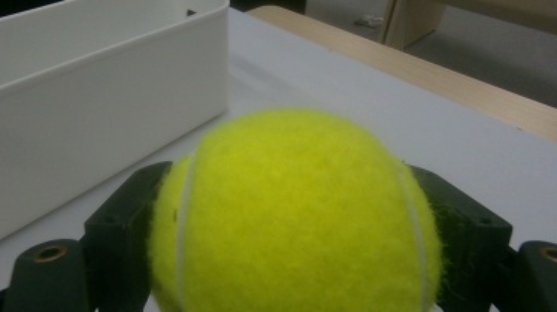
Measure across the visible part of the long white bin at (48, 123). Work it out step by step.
Actual size ≈ 12.7 cm
Opposite edges: (13, 15), (105, 177)
Apparent size = √((105 - 13)² + (177 - 15)²) = 186 px
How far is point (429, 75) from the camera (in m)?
0.386
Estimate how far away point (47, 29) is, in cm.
23.5
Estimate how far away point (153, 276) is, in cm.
6.9
